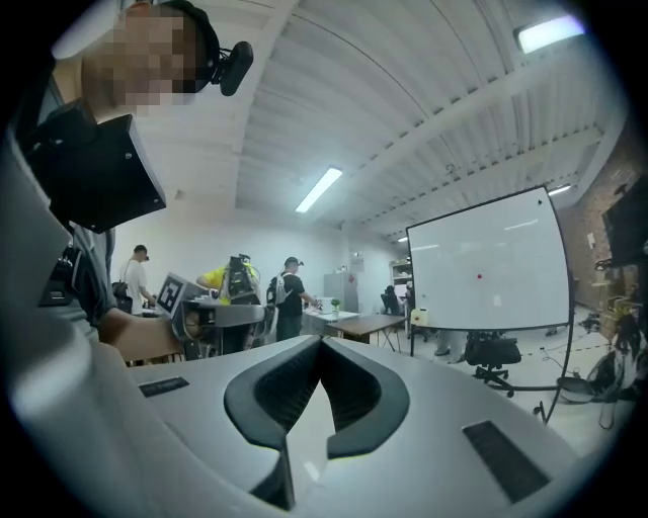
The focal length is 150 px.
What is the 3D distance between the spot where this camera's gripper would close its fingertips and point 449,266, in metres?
1.695

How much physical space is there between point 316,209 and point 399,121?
298.9 centimetres

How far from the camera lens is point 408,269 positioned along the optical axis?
5.862m

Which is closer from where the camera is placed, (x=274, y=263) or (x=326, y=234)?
(x=274, y=263)

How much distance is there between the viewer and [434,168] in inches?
99.62

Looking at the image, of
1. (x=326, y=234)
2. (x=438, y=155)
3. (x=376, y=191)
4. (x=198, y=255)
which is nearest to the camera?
(x=438, y=155)

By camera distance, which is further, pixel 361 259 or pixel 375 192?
pixel 361 259

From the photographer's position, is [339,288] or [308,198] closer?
[308,198]

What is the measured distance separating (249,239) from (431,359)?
4.880m

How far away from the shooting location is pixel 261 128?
73.26 inches

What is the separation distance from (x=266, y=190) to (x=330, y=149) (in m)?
1.872

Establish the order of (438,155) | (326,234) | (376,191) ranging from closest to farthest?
(438,155), (376,191), (326,234)

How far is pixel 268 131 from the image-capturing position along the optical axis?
1919mm

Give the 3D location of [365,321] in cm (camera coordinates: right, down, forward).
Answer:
(74.0, 109.4, 242.3)

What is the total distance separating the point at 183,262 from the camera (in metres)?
2.755

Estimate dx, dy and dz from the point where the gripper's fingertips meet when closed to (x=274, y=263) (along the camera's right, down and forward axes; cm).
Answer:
(-118.0, 13.0, 374.6)

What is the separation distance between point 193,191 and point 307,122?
3.292m

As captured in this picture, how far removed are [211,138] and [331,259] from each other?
165.31 inches

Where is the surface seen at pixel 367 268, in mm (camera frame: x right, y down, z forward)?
(1663, 442, 5417)

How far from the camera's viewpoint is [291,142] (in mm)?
2168

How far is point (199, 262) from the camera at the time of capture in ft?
9.684

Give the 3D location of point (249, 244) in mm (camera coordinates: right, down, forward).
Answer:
(-1784, -303, 3628)

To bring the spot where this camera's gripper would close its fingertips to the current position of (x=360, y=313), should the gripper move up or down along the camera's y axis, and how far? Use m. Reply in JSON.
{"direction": "down", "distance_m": 1.842}

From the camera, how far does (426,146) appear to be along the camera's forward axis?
204.7cm

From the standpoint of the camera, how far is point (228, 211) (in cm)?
350.5

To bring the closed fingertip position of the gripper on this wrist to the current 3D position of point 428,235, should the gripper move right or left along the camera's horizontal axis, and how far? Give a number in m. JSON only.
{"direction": "right", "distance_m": 1.171}

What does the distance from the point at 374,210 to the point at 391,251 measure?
110.58 inches
